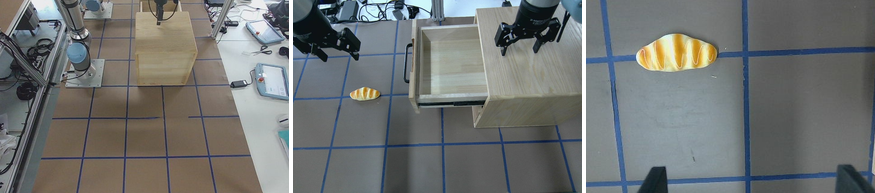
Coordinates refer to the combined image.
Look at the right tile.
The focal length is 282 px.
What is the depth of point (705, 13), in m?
0.487
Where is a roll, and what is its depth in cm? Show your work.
Position in the image: (677, 53)
Endpoints: (636, 55), (716, 49)
Size in the image = √((716 − 636)² + (55 − 49)²) = 80 px
Real size ≈ 13.5 cm
Distance = focal length × real size ÷ size in the image = 282 × 13.5 ÷ 80 = 47.6 cm
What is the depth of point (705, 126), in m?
0.528
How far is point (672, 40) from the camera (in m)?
0.469
